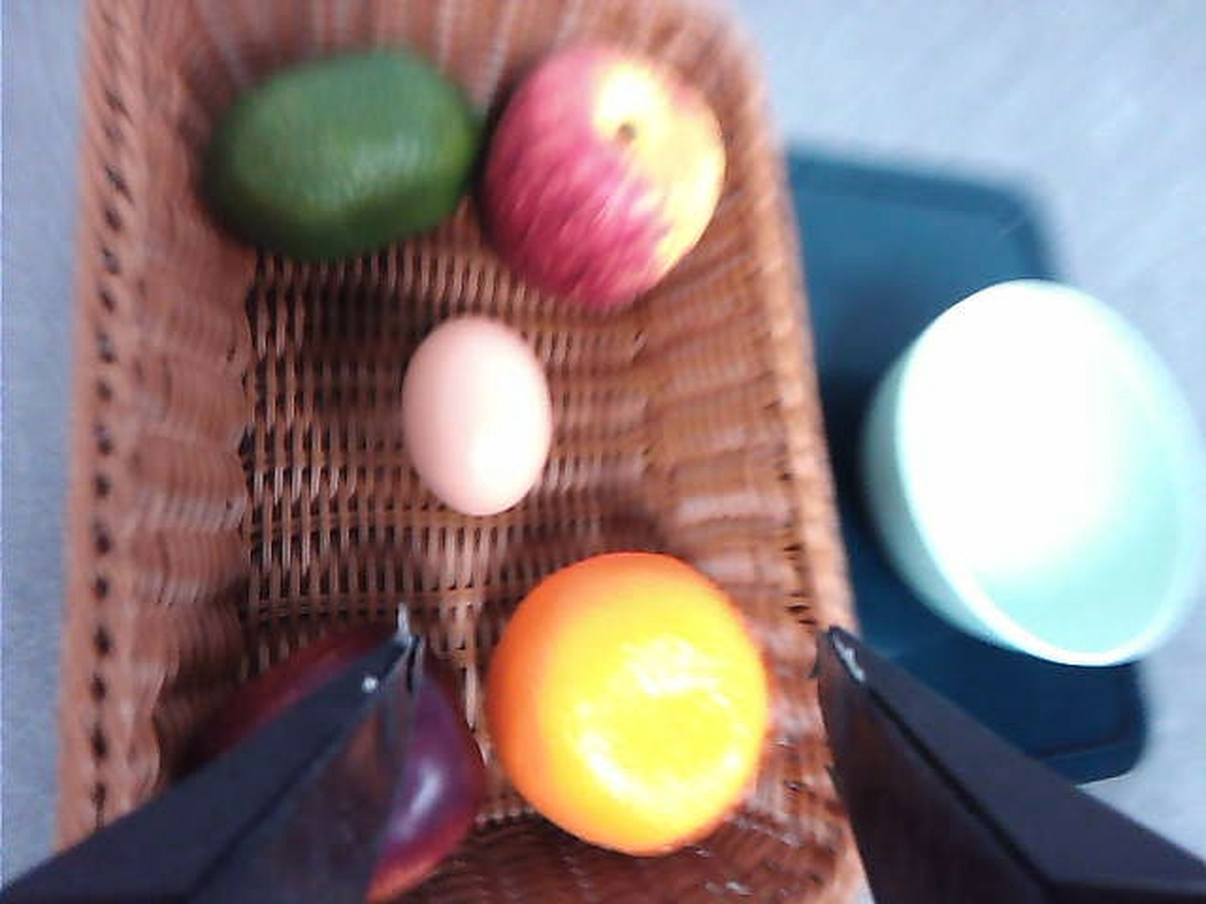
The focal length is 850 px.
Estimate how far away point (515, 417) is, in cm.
24.3
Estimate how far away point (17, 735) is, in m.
0.224
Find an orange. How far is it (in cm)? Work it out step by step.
Position in the image: (626, 686)
Edge pixels: (526, 598), (734, 806)
Span in the image = sqrt((734 - 526)^2 + (806 - 598)^2) = 294 px
Real span ≈ 7.7 cm
Depth = focal length * real span / span in the image = 850 * 7.7 / 294 = 22.3 cm
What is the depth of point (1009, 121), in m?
0.427
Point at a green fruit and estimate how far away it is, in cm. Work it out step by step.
Position in the image: (342, 159)
Edge pixels: (206, 183), (478, 129)
Span in the image = sqrt((478 - 206)^2 + (183 - 129)^2) = 277 px
Real span ≈ 7.6 cm
Depth = focal length * real span / span in the image = 850 * 7.6 / 277 = 23.3 cm
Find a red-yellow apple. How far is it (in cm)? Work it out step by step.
Position in the image: (605, 164)
Edge pixels: (559, 294), (645, 59)
Span in the image = sqrt((645 - 559)^2 + (294 - 59)^2) = 250 px
Real span ≈ 7.6 cm
Depth = focal length * real span / span in the image = 850 * 7.6 / 250 = 25.8 cm
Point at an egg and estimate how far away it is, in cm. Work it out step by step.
Position in the image: (475, 387)
Edge pixels: (476, 317), (476, 515)
Span in the image = 515 - 317 = 198 px
Real span ≈ 5.8 cm
Depth = focal length * real span / span in the image = 850 * 5.8 / 198 = 24.9 cm
